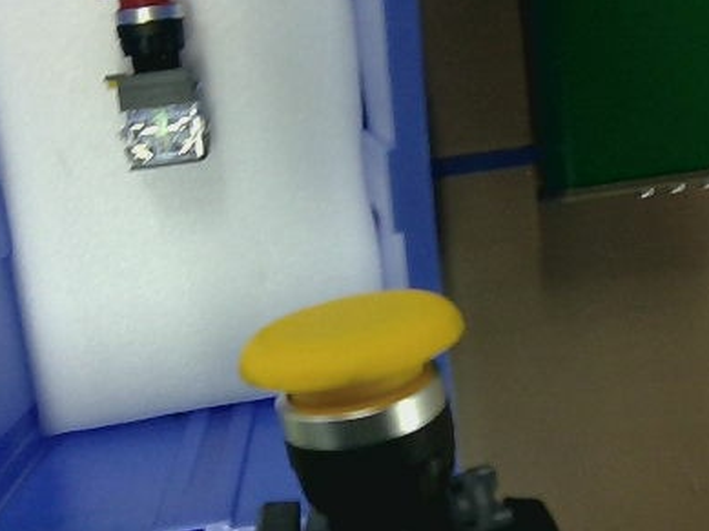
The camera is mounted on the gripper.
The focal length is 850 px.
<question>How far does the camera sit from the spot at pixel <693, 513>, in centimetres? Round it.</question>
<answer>About 48 cm from the camera.</answer>
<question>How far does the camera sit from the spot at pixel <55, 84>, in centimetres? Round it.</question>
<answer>About 38 cm from the camera.</answer>
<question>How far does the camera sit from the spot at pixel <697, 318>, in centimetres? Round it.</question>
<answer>About 46 cm from the camera.</answer>
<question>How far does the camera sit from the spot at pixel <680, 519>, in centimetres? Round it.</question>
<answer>About 48 cm from the camera.</answer>
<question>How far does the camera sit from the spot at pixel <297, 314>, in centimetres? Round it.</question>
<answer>About 17 cm from the camera.</answer>
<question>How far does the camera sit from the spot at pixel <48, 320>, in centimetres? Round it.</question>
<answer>About 40 cm from the camera.</answer>
